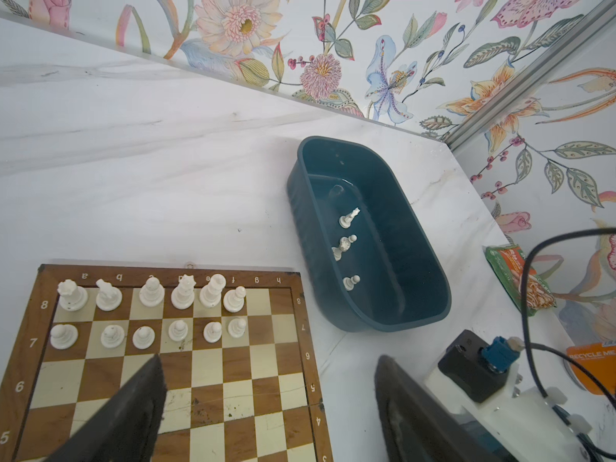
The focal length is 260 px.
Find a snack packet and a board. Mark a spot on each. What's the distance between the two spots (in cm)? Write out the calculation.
Snack packet: pixel (506, 258), depth: about 50.0 cm
Board: pixel (245, 409), depth: about 21.4 cm
Gap in the image plane: about 48.3 cm
Depth gap = 50.0 - 21.4 = 28.6 cm
Straight-line distance = sqrt(gap in the image plane^2 + depth gap^2) = sqrt(48.3^2 + 28.6^2) = 56.1 cm
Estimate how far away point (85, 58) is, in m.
0.36
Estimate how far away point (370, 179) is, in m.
0.41
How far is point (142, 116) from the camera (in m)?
0.34
